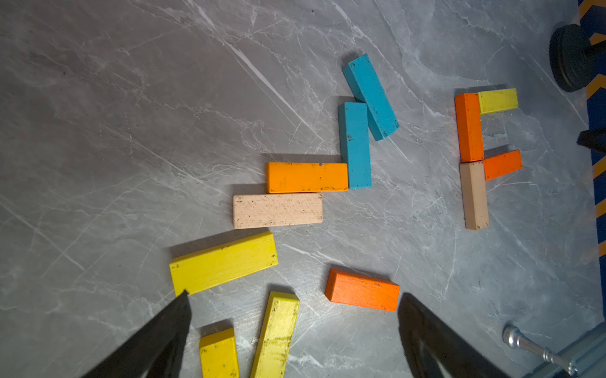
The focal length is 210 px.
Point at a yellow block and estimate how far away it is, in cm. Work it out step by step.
Pixel: (203, 269)
Edge pixels: (218, 245), (229, 281)
Size in the image = √((229 − 218)² + (281 − 245)²) = 38 px
Physical size ≈ 3.1 cm
Distance from the camera = focal length × physical size / size in the image = 210 × 3.1 / 38 = 17.1 cm
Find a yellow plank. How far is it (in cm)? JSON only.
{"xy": [217, 345], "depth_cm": 18.3}
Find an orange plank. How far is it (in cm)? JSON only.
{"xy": [352, 289], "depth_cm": 22.7}
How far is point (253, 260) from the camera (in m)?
0.193
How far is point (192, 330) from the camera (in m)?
0.190
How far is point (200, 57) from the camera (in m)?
0.197
